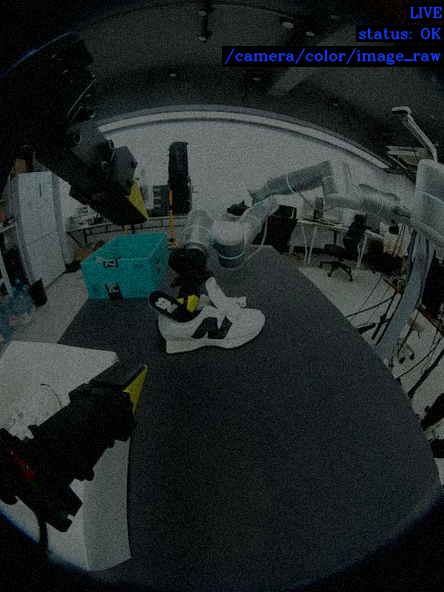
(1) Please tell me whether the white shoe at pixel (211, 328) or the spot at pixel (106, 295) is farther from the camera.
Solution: the spot at pixel (106, 295)
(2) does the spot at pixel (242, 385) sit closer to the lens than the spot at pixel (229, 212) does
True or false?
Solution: true
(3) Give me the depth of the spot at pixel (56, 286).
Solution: 232.7cm
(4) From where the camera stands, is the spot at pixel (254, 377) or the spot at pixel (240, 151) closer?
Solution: the spot at pixel (254, 377)
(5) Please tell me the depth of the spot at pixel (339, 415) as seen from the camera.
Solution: 30.0cm
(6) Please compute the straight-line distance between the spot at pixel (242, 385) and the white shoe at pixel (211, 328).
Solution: 16.0cm
